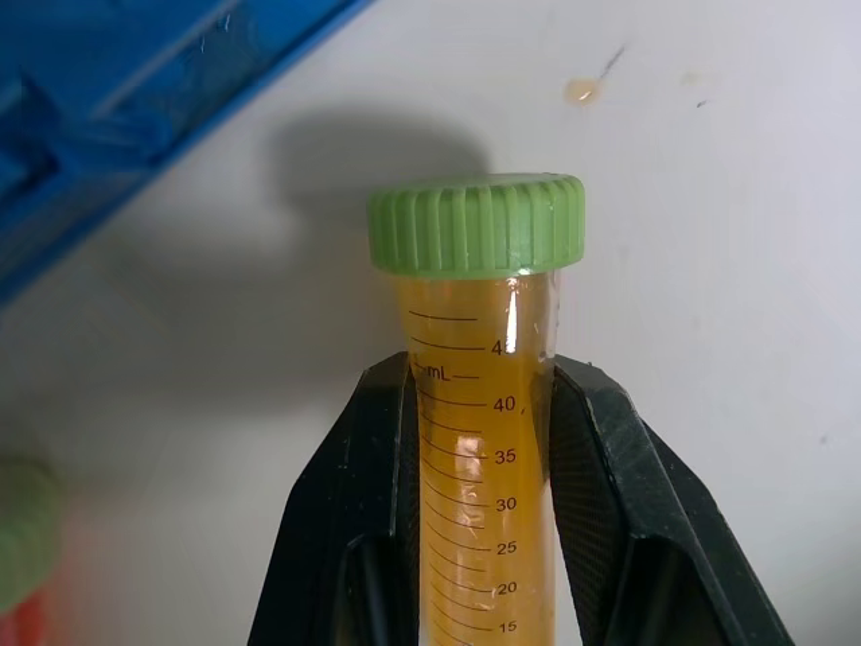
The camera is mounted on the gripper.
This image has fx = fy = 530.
The green cap located at 498,225 width? I need it in cm.
Answer:
1.4
Could you work out the distance between the yellow tube located at 479,335 and the green cap located at 498,225? I need it in cm.
Answer:
1.8
How long is the green cap located at 498,225 please? I need it in cm.
Answer:
3.3
Compute the depth of the yellow tube located at 479,335 in camera coordinates. I need it in cm.
Answer:
8.3
